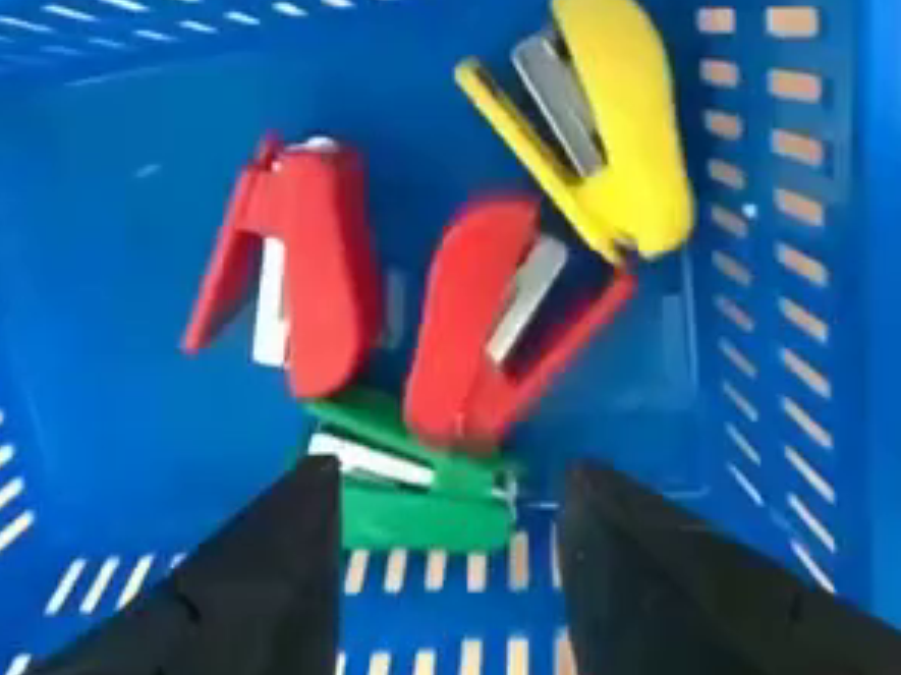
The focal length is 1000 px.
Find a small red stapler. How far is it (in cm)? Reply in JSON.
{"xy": [474, 392], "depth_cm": 15.7}
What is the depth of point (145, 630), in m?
0.07
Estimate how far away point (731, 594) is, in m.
0.07
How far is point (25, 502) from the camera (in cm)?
18.8
